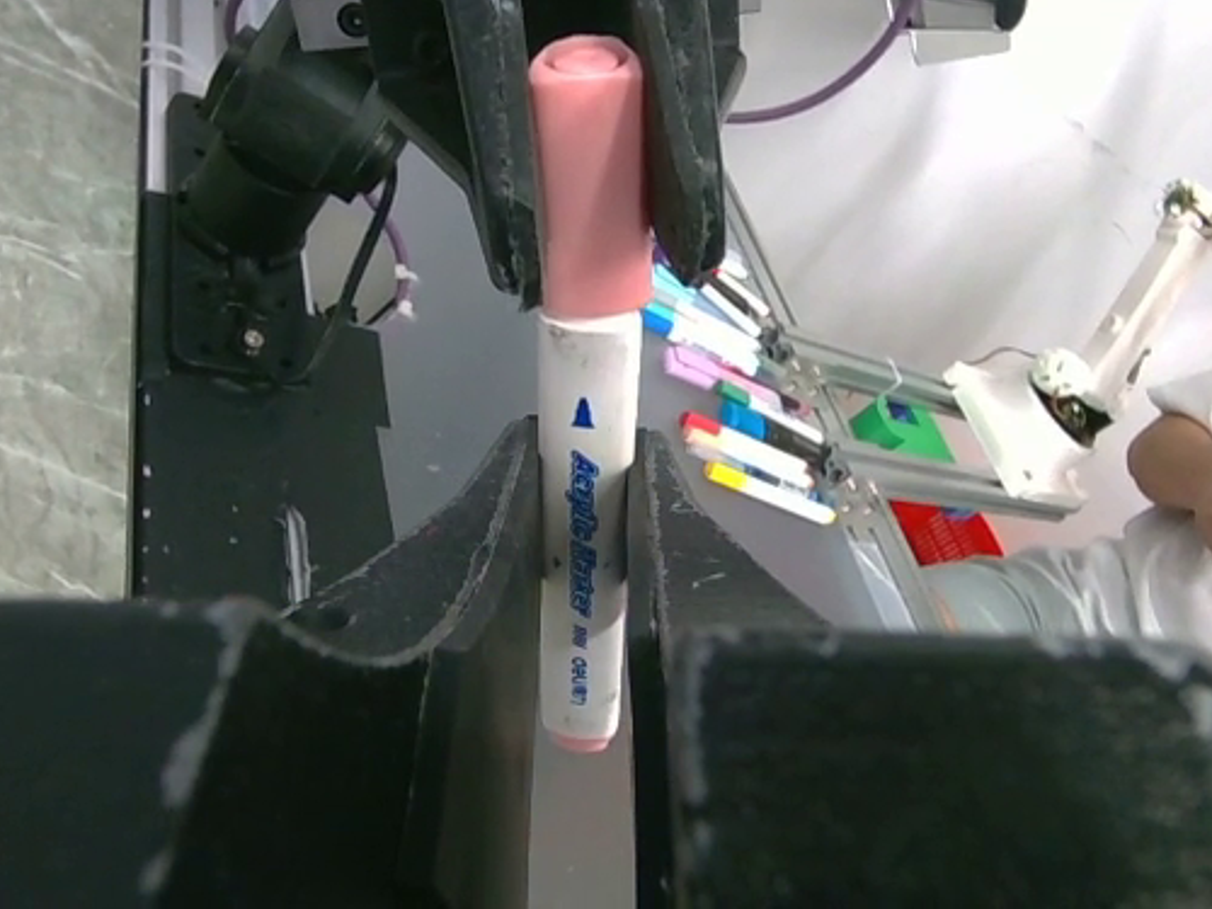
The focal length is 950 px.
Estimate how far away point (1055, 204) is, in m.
1.458
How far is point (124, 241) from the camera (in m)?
0.477
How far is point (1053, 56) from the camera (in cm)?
119.3
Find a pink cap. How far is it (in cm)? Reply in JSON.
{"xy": [582, 78], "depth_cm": 9.4}
